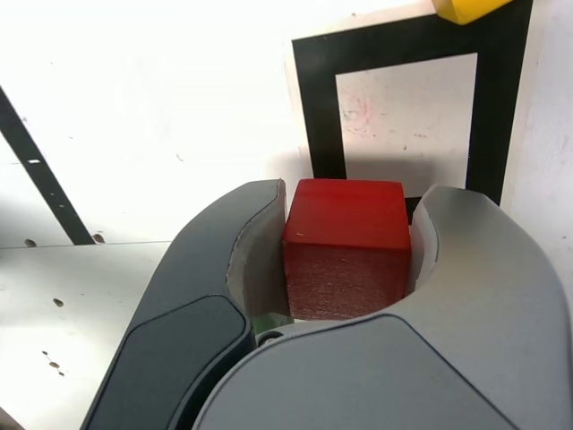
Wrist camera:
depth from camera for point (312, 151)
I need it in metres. Depth: 0.189 m.
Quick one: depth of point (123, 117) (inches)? Maybe 7.7 in.
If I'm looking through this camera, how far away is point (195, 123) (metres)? Roughly 0.191 m from the viewpoint.
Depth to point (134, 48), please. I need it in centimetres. The camera is 17.4 cm from point (134, 48).
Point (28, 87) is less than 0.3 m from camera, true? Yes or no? Yes.
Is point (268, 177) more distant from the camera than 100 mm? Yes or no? Yes.
